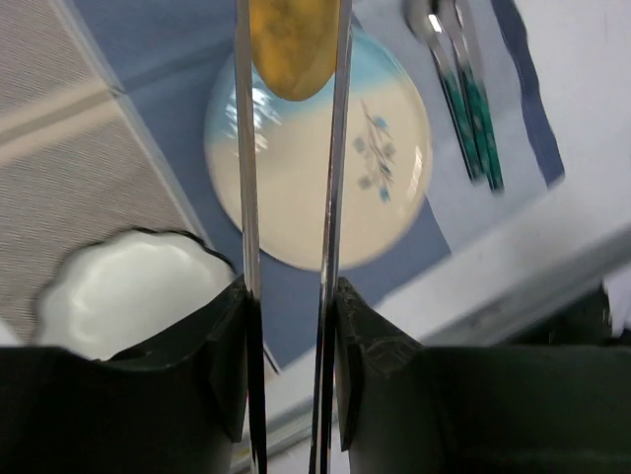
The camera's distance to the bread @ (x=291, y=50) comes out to 168 millimeters.
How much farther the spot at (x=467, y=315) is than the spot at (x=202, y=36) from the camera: 140 millimeters.
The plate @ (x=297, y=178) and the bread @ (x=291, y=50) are 166 millimeters apart.
